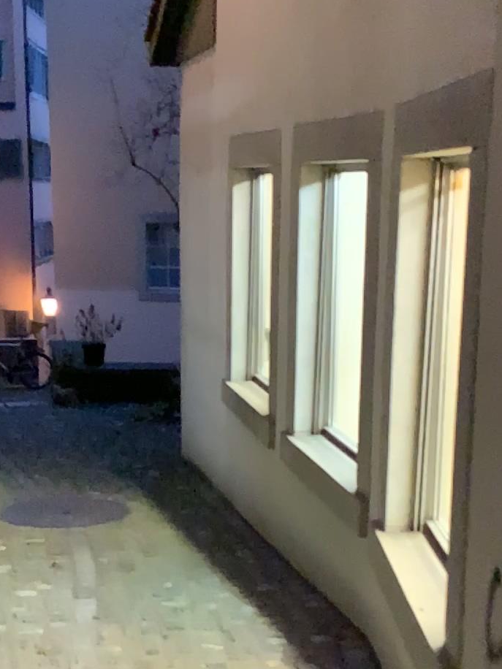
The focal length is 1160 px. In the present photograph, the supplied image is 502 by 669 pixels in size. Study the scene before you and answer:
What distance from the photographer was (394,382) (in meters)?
3.82

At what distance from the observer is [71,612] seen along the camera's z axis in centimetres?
428

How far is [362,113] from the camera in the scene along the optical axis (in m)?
3.89

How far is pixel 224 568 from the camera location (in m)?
4.88

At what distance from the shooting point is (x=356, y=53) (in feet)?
13.0

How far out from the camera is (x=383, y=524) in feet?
12.4

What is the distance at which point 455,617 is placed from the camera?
2.61m

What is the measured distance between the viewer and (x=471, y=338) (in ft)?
8.37

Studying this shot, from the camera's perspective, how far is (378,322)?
3.94 m
